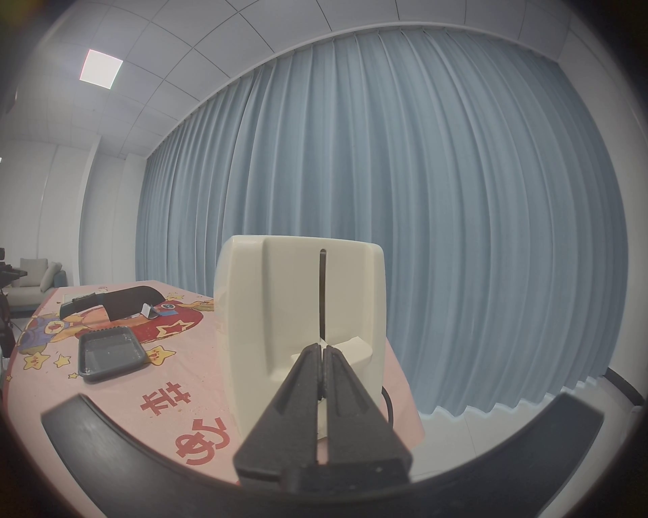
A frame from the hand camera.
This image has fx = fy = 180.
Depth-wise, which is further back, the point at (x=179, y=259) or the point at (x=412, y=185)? The point at (x=179, y=259)
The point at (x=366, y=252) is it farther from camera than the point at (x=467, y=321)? Nope
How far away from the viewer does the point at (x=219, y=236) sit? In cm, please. 117.6 centimeters
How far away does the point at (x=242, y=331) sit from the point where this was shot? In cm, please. 8.6 centimeters
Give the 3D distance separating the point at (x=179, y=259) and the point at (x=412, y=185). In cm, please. 205.7 centimeters
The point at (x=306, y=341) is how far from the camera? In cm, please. 10.4 centimeters
